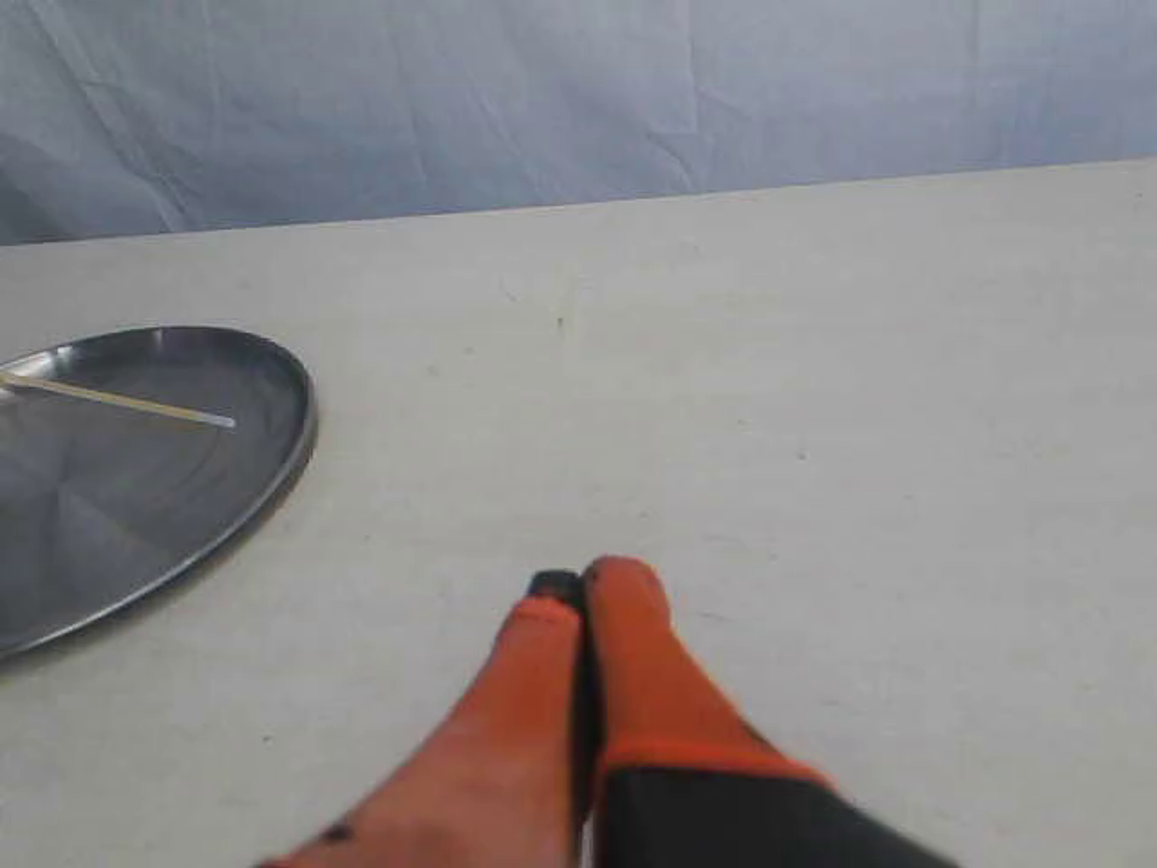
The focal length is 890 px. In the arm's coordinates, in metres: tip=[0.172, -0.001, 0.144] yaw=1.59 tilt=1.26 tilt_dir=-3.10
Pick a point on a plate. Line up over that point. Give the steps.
Plate: pixel (125, 507)
Where the gripper would land: below the picture
Error right in the picture ≈ -0.231 m
Error up in the picture ≈ 0.236 m
Picture right, in the arm's axes = (cos(yaw), sin(yaw)) = (cos(1.59), sin(1.59)) = (-0.019, 1.000)
Picture up, in the arm's axes = (-sin(yaw), cos(yaw)) = (-1.000, -0.019)
Move = error right * picture right + error up * picture up = -0.231 * (-0.019, 1.000) + 0.236 * (-1.000, -0.019) = (-0.232, -0.235) m
New position = tip + move = (0.172, -0.001) + (-0.232, -0.235) = (-0.060, -0.236) m
Distance to move = sqrt((-0.232)^2 + (-0.235)^2) = 0.330 m
Already lined up (within 0.02 m)? 0.330 >= 0.02, so no
